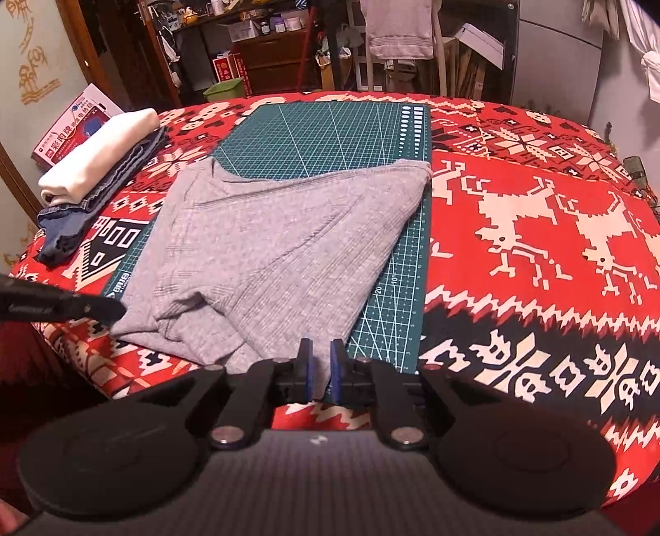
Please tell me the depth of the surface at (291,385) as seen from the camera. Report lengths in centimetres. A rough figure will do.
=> Somewhere near 9 cm.
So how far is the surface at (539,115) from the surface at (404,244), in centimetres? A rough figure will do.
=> roughly 42 cm
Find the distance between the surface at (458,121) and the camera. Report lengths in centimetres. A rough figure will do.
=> Maybe 36 cm.
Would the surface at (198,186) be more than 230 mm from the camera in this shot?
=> Yes
